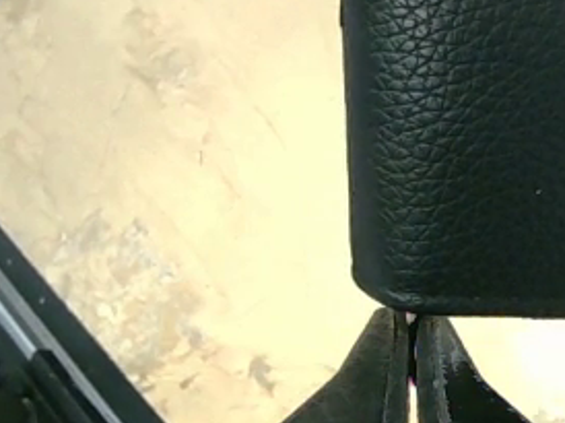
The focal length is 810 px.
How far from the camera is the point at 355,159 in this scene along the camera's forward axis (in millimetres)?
118

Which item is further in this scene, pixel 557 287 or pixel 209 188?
pixel 209 188

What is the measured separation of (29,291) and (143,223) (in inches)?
5.04

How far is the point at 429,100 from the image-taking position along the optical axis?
0.357 feet

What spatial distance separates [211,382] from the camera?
475mm

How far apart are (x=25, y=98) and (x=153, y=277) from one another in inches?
7.96

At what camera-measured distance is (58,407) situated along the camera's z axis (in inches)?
21.78

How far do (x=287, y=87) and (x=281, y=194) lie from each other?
0.06 m

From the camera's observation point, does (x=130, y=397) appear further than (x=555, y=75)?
Yes

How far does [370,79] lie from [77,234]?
0.49m

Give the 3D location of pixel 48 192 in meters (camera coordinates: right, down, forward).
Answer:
(-0.161, -0.013, 0.603)

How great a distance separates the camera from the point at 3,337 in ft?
1.98

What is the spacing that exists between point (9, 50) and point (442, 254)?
60.3 centimetres

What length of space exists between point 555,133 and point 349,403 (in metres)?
0.04

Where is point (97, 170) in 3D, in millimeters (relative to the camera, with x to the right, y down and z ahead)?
(-120, -27, 568)

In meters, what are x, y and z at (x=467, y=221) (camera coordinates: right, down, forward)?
(0.026, 0.001, 0.112)

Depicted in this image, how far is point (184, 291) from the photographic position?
1.635 feet

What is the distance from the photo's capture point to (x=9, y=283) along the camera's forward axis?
624mm

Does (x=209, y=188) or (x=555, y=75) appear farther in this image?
(x=209, y=188)

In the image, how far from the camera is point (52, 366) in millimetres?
566

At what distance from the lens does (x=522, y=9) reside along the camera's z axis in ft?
0.34
